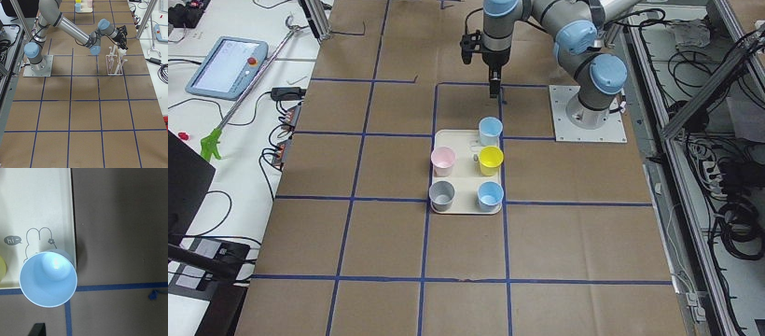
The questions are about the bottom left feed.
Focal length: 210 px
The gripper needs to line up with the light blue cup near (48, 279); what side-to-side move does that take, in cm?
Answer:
left: 9.4cm
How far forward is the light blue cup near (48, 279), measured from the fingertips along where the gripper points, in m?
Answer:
0.197m
